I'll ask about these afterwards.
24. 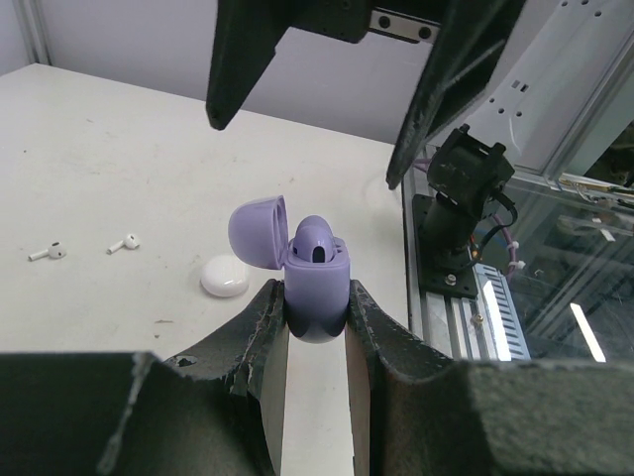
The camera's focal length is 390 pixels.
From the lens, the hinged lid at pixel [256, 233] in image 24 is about 4.5 in away.
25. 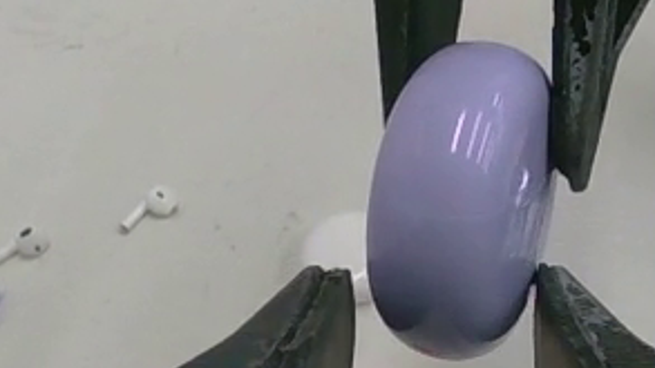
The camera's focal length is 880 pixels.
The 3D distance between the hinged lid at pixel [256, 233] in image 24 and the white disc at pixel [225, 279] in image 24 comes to 11.0 in.
